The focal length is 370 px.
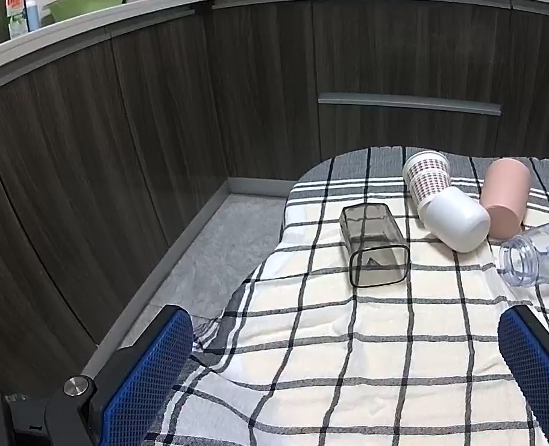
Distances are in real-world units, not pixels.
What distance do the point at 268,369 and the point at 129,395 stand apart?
0.28 m

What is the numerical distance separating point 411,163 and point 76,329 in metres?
0.83

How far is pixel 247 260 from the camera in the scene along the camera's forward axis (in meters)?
1.22

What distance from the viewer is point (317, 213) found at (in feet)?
1.75

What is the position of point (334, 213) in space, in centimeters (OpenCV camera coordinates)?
(8.6, -1.4, 52.8)

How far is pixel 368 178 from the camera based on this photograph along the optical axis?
59.3 centimetres

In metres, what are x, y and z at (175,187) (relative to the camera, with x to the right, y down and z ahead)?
(-0.323, -0.110, 1.168)

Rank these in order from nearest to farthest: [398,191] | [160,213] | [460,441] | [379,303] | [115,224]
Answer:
[460,441] < [379,303] < [398,191] < [115,224] < [160,213]

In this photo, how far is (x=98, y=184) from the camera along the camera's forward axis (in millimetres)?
839

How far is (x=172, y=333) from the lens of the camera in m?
0.10

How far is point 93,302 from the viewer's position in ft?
2.80

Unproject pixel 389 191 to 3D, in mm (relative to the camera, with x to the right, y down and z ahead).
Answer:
(178, -49, 556)

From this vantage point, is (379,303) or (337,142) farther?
(337,142)

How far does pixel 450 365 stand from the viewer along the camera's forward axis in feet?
0.99

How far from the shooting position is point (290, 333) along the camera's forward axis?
1.214 feet

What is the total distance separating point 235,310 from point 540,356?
14.07 inches

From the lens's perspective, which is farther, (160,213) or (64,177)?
(160,213)

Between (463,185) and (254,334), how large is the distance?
41.0 centimetres

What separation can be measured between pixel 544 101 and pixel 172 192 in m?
1.21

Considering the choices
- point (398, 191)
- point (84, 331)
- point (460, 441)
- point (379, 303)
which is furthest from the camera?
point (84, 331)

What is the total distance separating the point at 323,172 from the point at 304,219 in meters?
0.14

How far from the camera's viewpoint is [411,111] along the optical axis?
1069mm

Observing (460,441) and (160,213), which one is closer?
(460,441)
